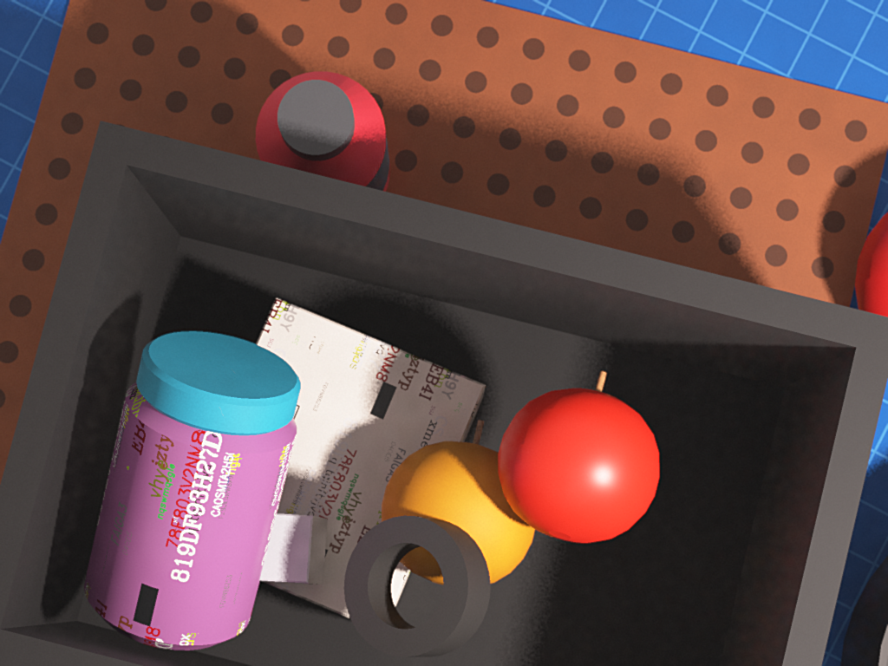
* **estimated depth of the cube near (296,550):** 86.5cm
* **distant one of the jar near (192,490), the spot at (378,330):** The spot at (378,330)
* **the spot at (41,316) or the spot at (16,543) farther away:** The spot at (41,316)
* **the bottle near (325,129) depth value:** 86.3cm
